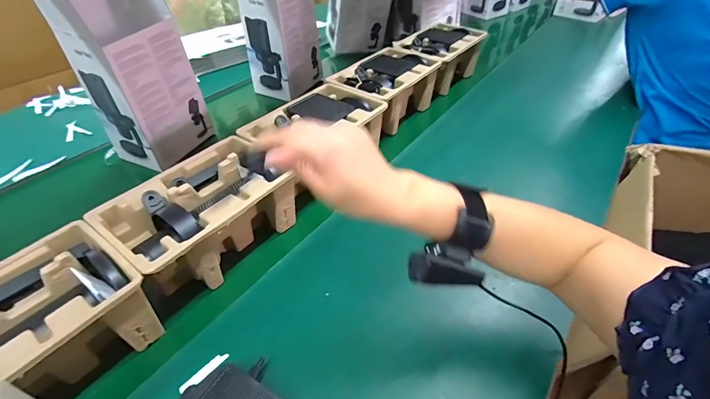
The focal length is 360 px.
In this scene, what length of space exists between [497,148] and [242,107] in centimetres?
115.8

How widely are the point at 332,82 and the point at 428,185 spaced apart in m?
0.447

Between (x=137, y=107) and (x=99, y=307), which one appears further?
(x=137, y=107)

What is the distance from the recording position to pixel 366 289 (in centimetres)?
46.4

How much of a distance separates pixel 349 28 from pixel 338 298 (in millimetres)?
822

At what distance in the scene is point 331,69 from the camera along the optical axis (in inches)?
43.96

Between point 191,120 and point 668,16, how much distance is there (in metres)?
0.957

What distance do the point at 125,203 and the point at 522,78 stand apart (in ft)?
2.795

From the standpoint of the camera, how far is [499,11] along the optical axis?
4.468ft

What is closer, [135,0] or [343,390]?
[343,390]

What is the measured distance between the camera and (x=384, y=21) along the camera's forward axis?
1026 millimetres

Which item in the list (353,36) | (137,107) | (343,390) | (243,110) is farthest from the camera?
(243,110)

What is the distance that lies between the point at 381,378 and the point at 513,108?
0.696 m

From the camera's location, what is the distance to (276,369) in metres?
0.418

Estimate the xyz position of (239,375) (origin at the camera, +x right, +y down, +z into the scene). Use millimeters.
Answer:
(-115, 176, 354)

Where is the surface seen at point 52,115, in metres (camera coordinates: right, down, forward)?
(-0.692, -0.193, 0.813)

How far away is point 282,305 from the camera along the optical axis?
0.450m

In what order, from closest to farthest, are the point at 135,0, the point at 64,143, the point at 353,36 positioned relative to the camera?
the point at 135,0 < the point at 64,143 < the point at 353,36

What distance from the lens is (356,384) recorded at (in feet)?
1.393

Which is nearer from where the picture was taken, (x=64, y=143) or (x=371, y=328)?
(x=371, y=328)

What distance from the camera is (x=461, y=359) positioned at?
1.392ft

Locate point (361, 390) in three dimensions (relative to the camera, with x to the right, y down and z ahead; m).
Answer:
(0.007, 0.227, 0.422)

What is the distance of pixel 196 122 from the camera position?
700 mm
